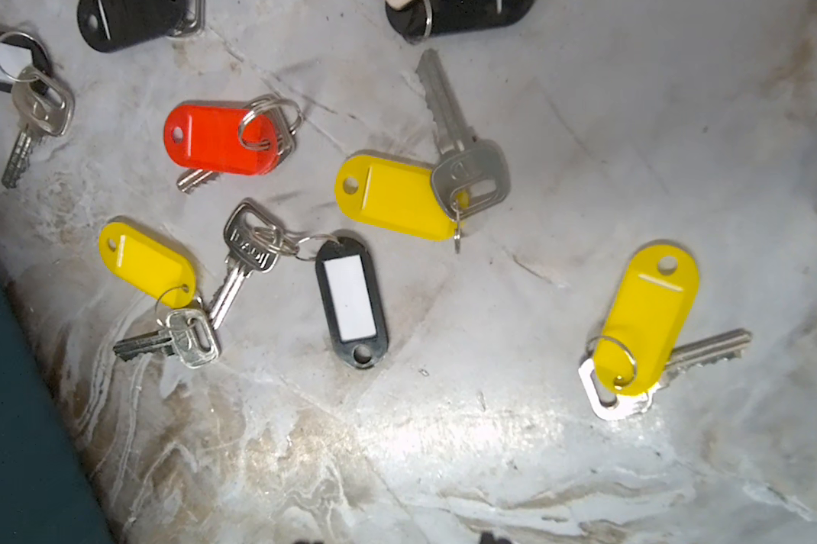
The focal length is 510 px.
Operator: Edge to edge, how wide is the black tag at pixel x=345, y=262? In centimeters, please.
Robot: 2.2 cm
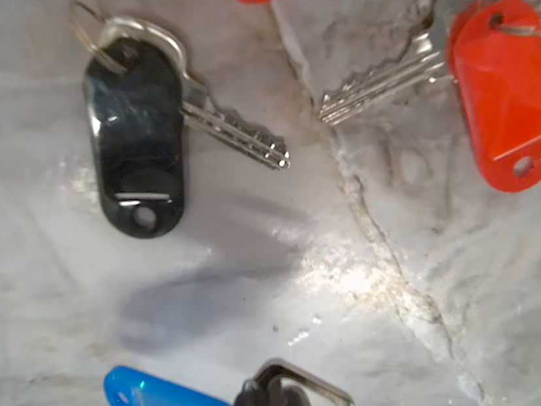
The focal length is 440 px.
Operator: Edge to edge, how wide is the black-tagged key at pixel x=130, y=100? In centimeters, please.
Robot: 2.2 cm
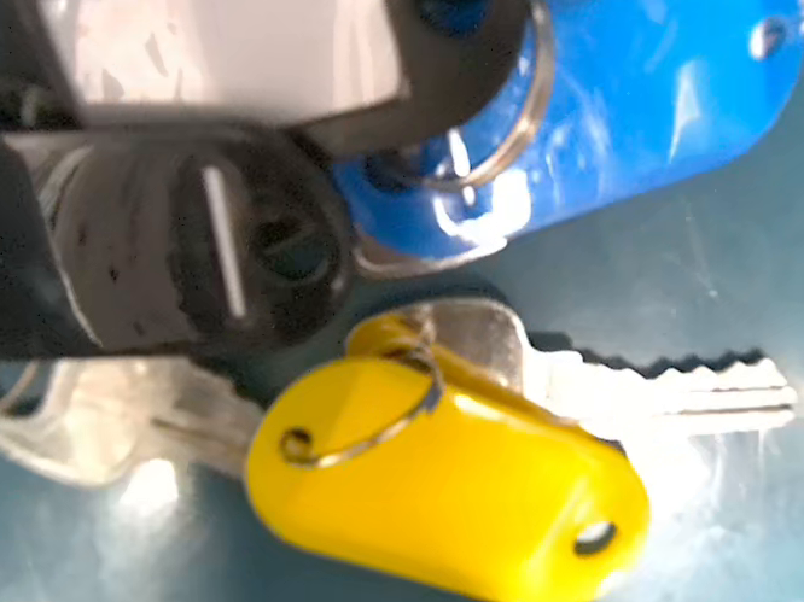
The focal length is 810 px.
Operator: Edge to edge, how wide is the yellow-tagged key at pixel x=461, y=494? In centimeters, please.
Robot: 2.3 cm
